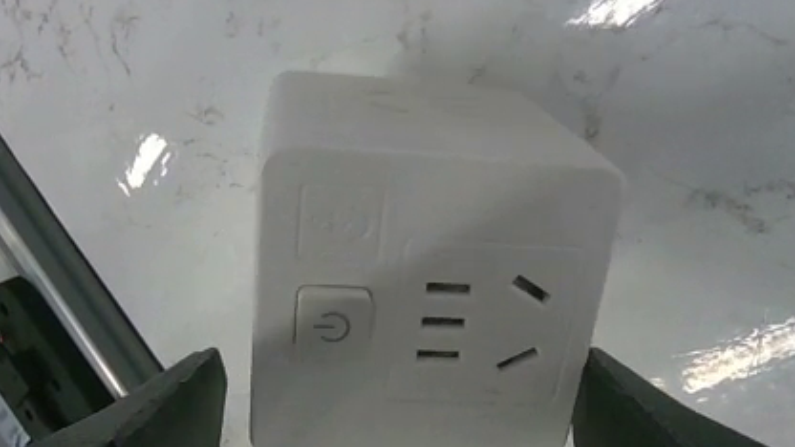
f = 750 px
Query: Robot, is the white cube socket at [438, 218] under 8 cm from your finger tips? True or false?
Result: True
